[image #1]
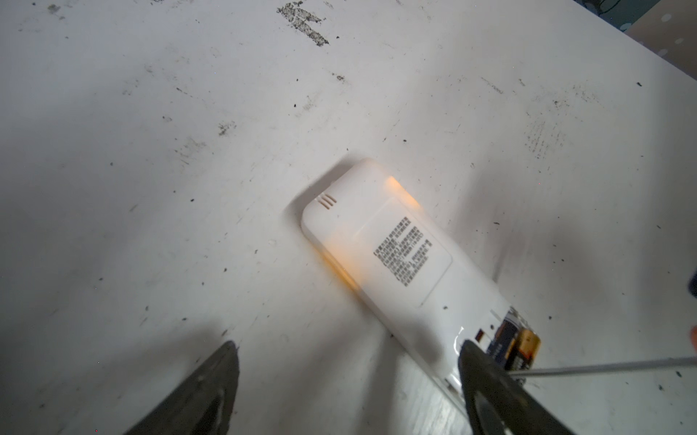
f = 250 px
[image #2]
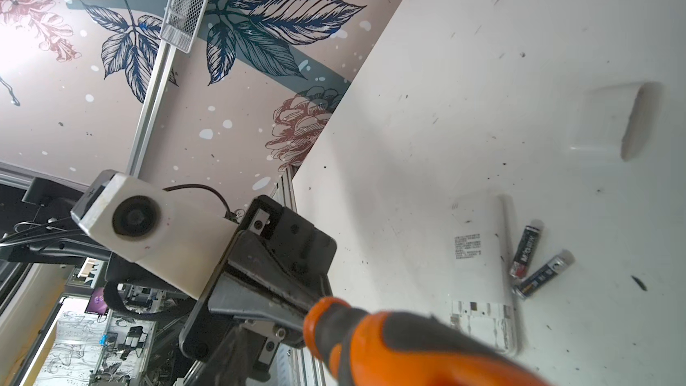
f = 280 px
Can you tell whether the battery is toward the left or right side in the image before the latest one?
right
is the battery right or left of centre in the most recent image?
right
